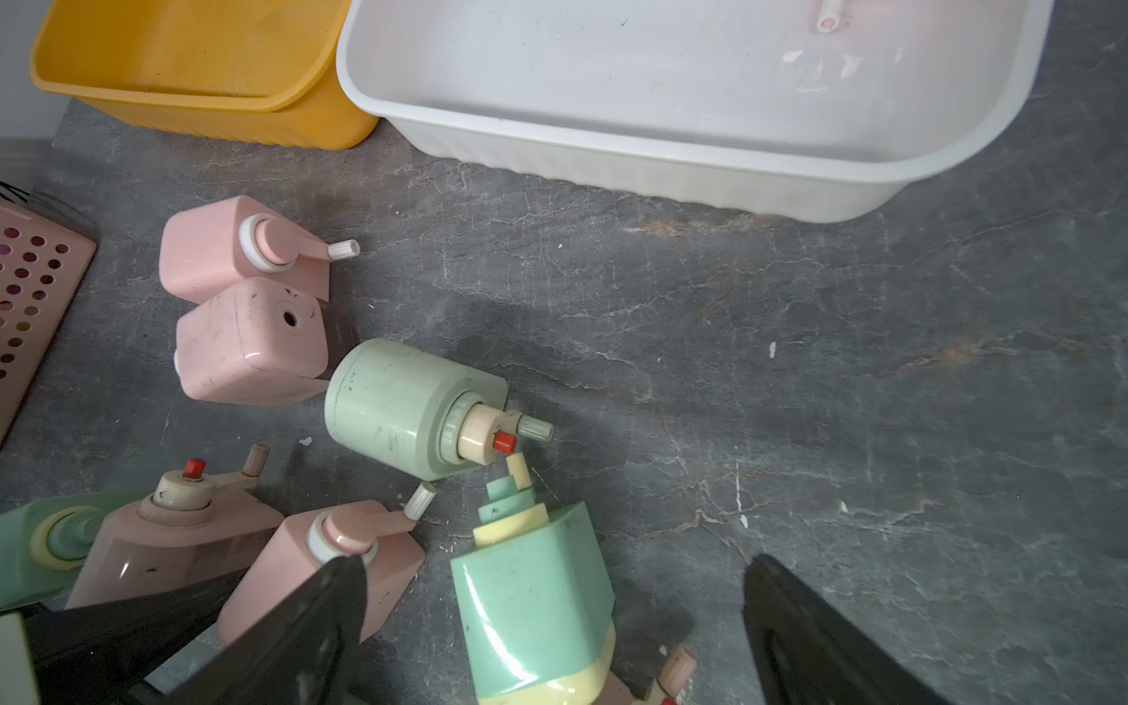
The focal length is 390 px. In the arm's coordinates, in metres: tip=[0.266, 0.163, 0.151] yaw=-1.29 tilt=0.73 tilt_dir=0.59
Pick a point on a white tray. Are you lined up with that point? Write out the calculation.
White tray: at (702, 101)
Going straight down, the gripper lands at: (619, 501)
Gap right in the image ~ 0.063 m
Gap up in the image ~ 0.235 m
Image right, in the arm's axes = (cos(yaw), sin(yaw)) = (cos(-1.29), sin(-1.29)) = (0.277, -0.961)
Image up, in the arm's axes = (-sin(yaw), cos(yaw)) = (0.961, 0.277)
Move = gap right * image right + gap up * image up = 0.063 * (0.277, -0.961) + 0.235 * (0.961, 0.277) = (0.243, 0.005) m
Target = tip + move = (0.266, 0.163) + (0.243, 0.005) = (0.509, 0.168) m
Distance to move = sqrt(0.243**2 + 0.005**2) = 0.243 m
Lined up (within 0.02 m)? 0.243 >= 0.02, so no
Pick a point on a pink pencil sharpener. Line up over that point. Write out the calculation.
Pink pencil sharpener: at (252, 348)
Going straight down, the gripper lands at: (619, 501)
Gap right in the image ~ -0.190 m
Gap up in the image ~ 0.077 m
Image right, in the arm's axes = (cos(yaw), sin(yaw)) = (cos(-1.29), sin(-1.29)) = (0.277, -0.961)
Image up, in the arm's axes = (-sin(yaw), cos(yaw)) = (0.961, 0.277)
Move = gap right * image right + gap up * image up = -0.190 * (0.277, -0.961) + 0.077 * (0.961, 0.277) = (0.021, 0.204) m
Target = tip + move = (0.266, 0.163) + (0.021, 0.204) = (0.287, 0.367) m
Distance to move = sqrt(0.021**2 + 0.204**2) = 0.205 m
Lined up before moving (within 0.02 m)? 0.205 >= 0.02, so no
